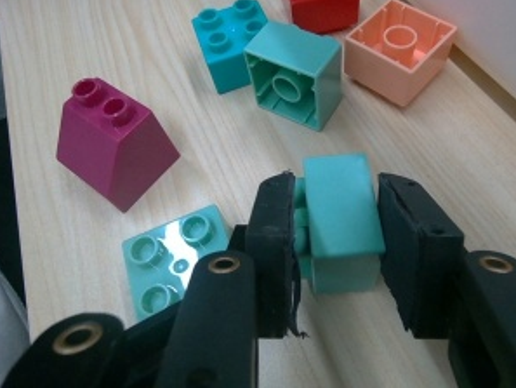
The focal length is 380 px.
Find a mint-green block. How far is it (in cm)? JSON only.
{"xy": [292, 56], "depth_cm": 13.4}
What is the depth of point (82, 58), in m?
0.188
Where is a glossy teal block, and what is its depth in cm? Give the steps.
Position in the image: (226, 26)
Opposite edges: (225, 9), (249, 82)
Apparent size = sqrt((249 - 225)^2 + (82 - 9)^2) = 77 px
Actual size: about 3.5 cm
Depth = focal length * actual size / apparent size = 380 * 3.5 / 77 = 17.3 cm
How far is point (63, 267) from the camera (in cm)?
13.4
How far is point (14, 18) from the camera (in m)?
0.209
